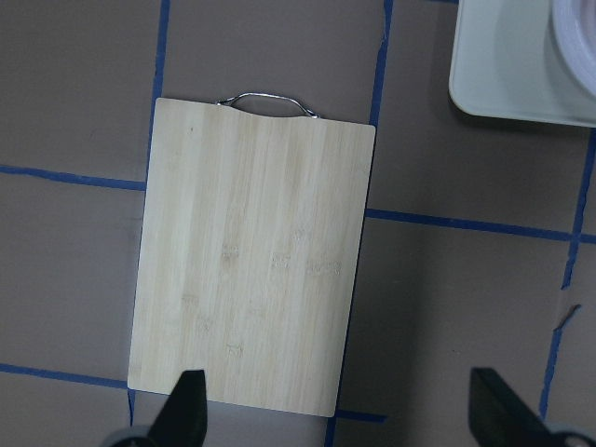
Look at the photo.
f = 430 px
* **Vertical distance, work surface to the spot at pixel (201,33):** 0 millimeters
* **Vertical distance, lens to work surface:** 479 millimeters
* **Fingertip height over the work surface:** 325 millimeters
